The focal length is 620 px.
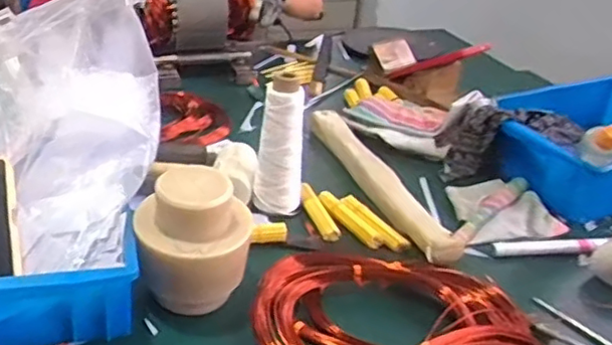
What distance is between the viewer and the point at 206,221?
592 mm

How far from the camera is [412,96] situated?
114.1 centimetres

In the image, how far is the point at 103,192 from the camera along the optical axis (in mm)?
588

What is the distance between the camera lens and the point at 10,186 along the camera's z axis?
0.580m

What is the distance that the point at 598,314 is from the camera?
2.324ft

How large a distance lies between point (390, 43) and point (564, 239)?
0.565 m

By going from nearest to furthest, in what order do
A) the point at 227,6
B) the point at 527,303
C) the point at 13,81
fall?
1. the point at 13,81
2. the point at 527,303
3. the point at 227,6

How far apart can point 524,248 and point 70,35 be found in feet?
1.852

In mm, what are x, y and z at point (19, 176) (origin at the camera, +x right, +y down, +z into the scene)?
(-286, 5, 588)

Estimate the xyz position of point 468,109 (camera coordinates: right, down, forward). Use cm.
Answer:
(22.8, -9.2, 93.0)

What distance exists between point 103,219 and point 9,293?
11.5 centimetres

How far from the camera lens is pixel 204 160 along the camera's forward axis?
2.734 ft

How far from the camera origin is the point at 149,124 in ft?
2.141

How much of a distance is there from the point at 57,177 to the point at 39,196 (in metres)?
0.026

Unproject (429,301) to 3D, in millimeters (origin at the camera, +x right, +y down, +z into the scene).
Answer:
(123, 130, 672)

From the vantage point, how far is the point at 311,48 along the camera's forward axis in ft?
4.277

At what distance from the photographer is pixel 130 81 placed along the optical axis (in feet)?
2.119

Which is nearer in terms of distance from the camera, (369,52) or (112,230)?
(112,230)

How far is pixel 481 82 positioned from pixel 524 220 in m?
0.666

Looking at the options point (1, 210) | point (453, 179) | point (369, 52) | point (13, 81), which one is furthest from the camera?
point (369, 52)

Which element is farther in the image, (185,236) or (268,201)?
(268,201)

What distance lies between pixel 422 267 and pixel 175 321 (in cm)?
27.4

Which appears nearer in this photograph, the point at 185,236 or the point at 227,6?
the point at 185,236
